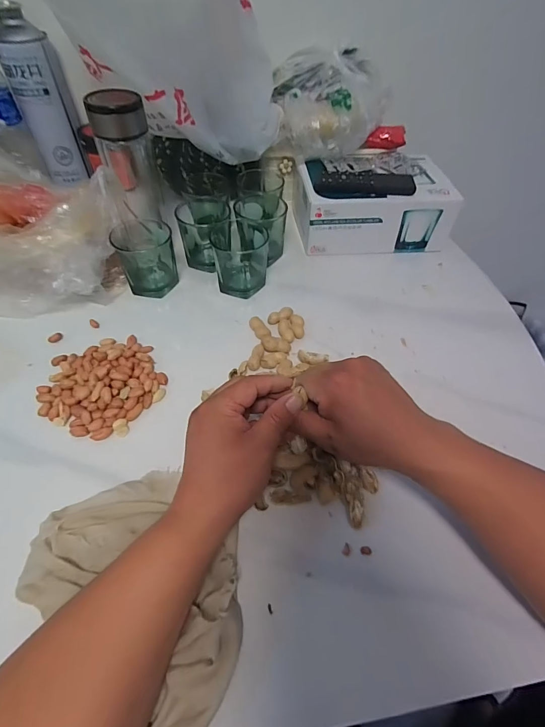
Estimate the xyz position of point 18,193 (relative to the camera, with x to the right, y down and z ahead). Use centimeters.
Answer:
(-35.3, -23.6, 50.0)

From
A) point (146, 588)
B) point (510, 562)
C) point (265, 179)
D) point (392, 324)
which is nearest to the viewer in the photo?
point (146, 588)

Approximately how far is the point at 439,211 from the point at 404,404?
1.253ft

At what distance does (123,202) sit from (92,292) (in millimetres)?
138

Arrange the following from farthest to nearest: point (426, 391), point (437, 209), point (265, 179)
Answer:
point (265, 179) > point (437, 209) > point (426, 391)

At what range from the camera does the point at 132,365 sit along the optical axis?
0.405 metres

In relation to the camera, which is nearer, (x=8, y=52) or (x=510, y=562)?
(x=510, y=562)

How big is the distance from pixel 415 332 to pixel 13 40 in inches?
28.25

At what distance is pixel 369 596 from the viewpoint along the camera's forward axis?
0.297 meters

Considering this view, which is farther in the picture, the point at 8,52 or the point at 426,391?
the point at 8,52

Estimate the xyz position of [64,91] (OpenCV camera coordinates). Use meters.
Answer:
(-0.346, -0.452, 0.598)

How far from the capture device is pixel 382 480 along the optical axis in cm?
34.1

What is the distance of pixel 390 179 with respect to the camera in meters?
0.522

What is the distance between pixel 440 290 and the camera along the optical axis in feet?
1.723

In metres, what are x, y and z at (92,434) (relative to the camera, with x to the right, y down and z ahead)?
(-0.180, 0.071, 0.360)

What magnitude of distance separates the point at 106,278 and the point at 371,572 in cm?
46.5

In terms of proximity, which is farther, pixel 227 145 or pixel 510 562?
pixel 227 145

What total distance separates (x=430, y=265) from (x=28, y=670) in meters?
0.627

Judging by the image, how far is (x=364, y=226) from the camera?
53.8 cm

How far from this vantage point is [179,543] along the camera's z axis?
0.233 meters

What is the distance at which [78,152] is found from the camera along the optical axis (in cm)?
64.5

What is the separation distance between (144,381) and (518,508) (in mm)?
354

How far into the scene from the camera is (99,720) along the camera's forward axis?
197 mm
